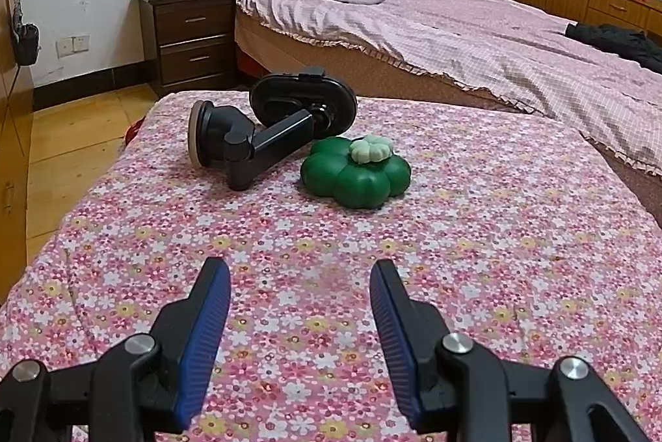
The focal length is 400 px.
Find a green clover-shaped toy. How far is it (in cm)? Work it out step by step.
Location: (361, 174)
Edge pixels: (300, 172), (410, 172)
Span in the image = 410 − 300 = 110 px
True span ≈ 9.5 cm
Distance = focal length × true span / span in the image = 400 × 9.5 / 110 = 34.5 cm
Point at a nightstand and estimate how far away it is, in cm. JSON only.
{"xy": [188, 30], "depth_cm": 173.3}
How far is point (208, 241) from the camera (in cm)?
28.4
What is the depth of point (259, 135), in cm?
34.4
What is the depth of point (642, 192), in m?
0.594
